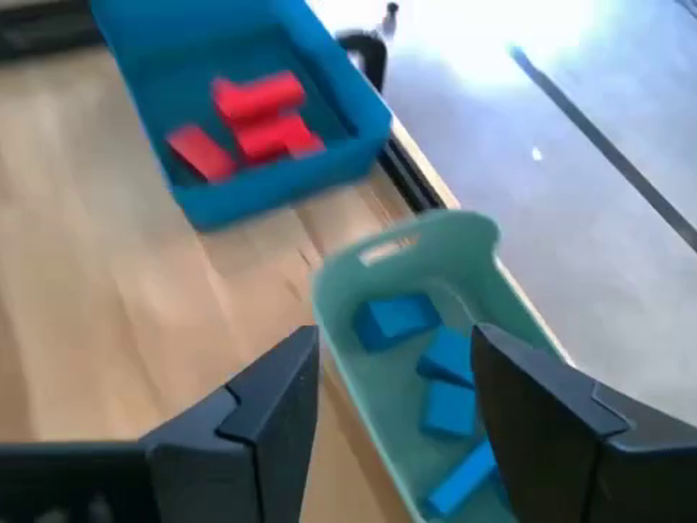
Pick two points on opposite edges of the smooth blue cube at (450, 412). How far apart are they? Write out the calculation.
Actual span ≈ 3.2 cm
Edge pixels: (446, 435), (455, 385)
Span in the image = √((455 - 446)² + (435 - 385)²) = 51 px
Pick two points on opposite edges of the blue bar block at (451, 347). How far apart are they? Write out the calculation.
Actual span ≈ 3.4 cm
Edge pixels: (444, 379), (456, 331)
Span in the image = √((456 - 444)² + (379 - 331)²) = 49 px
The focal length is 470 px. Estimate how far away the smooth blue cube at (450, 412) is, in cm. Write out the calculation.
Distance from the camera = focal length × actual span / span in the image = 470 × 3.2 / 51 = 29.5 cm
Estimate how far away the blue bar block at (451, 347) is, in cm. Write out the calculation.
Distance from the camera = focal length × actual span / span in the image = 470 × 3.4 / 49 = 32.6 cm
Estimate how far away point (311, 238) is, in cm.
40.3
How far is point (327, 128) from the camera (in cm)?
46.6
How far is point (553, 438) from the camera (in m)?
0.070
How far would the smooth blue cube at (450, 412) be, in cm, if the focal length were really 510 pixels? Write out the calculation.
Distance from the camera = focal length × actual span / span in the image = 510 × 3.2 / 51 = 32.0 cm
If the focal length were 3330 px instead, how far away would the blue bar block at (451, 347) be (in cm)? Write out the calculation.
Distance from the camera = focal length × actual span / span in the image = 3330 × 3.4 / 49 = 231.1 cm
